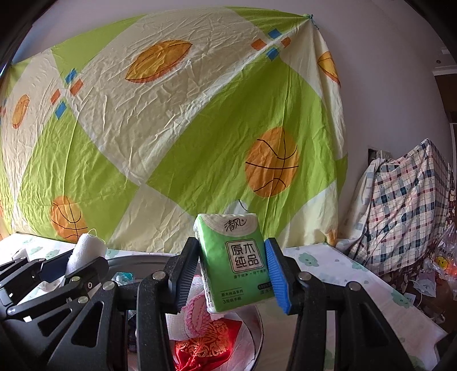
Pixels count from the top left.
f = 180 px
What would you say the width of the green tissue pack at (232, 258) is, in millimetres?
About 42 millimetres.
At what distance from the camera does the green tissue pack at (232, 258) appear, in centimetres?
About 10.4 centimetres.
